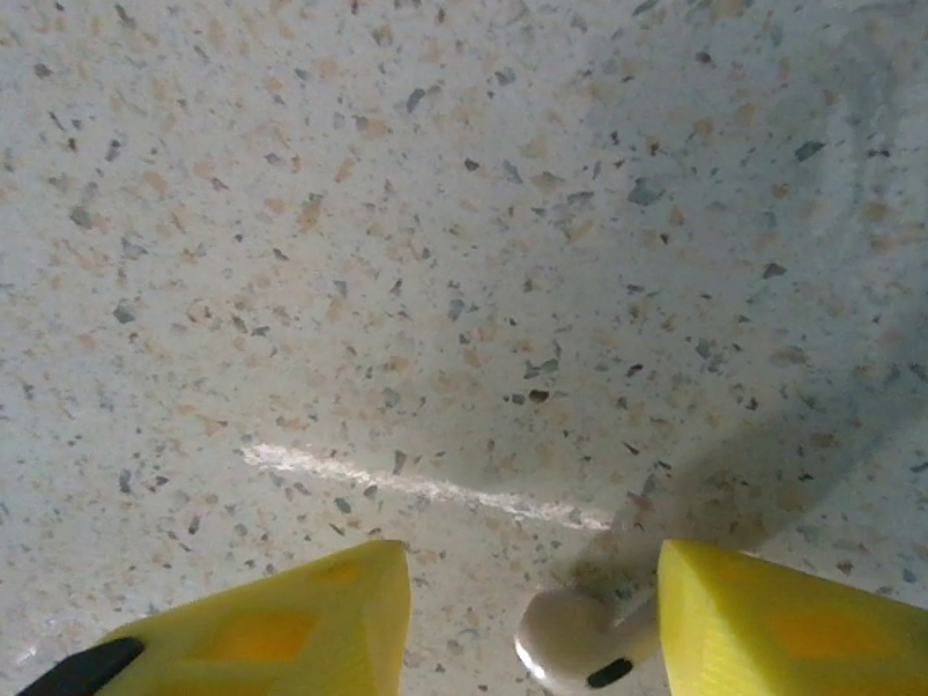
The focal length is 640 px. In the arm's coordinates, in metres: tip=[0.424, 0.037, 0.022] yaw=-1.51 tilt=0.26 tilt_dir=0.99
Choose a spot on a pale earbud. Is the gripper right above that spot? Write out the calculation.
Pale earbud: at (571, 649)
Spot straight below the gripper: (546, 525)
Gap right in the image ≈ 0.006 m
Gap up in the image ≈ -0.013 m
Image right, in the arm's axes = (cos(yaw), sin(yaw)) = (cos(-1.51), sin(-1.51)) = (0.061, -0.998)
Image up, in the arm's axes = (-sin(yaw), cos(yaw)) = (0.998, 0.061)
Move = gap right × image right + gap up × image up = 0.006 × (0.061, -0.998) + (-0.013) × (0.998, 0.061) = (-0.013, -0.007) m
New position = tip + move = (0.424, 0.037) + (-0.013, -0.007) = (0.411, 0.030) m
Distance to move = √((-0.013)² + (-0.007)²) = 0.015 m
Lined up (within 0.02 m)? 0.015 < 0.02, so yes
